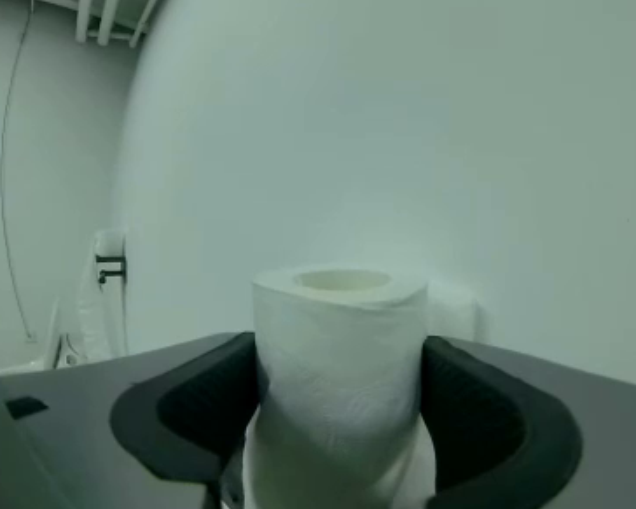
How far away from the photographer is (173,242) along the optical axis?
45.3 cm

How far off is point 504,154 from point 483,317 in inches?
3.42

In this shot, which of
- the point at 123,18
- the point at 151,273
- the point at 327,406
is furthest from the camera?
the point at 123,18

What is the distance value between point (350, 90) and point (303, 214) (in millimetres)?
107

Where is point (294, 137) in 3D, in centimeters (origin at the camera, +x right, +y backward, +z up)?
(-2.2, -22.2, 10.4)

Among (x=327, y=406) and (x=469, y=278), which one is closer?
(x=327, y=406)

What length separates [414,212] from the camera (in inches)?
5.90

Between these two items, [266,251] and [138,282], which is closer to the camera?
[266,251]

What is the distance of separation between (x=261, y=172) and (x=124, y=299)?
994 millimetres

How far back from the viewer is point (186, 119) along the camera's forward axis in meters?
0.432

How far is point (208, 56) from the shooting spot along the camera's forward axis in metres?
0.381

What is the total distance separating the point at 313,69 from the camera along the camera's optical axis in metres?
0.202

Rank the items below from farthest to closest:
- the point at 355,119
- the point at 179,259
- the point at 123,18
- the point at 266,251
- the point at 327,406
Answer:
the point at 123,18 → the point at 179,259 → the point at 266,251 → the point at 355,119 → the point at 327,406

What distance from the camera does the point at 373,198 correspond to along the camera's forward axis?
169mm

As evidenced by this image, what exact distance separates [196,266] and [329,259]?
26.0 cm

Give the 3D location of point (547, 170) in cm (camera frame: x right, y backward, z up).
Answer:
(11.2, -9.7, 3.7)

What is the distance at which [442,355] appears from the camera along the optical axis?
0.242ft

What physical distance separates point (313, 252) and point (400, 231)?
0.077m

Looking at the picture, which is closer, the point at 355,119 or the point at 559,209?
the point at 559,209

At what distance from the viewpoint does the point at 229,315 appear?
31.0cm

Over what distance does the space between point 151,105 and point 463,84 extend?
3.145ft

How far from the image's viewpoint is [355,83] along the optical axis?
0.172 meters

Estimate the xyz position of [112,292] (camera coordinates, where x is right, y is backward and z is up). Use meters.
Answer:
(-0.831, -0.951, -0.180)
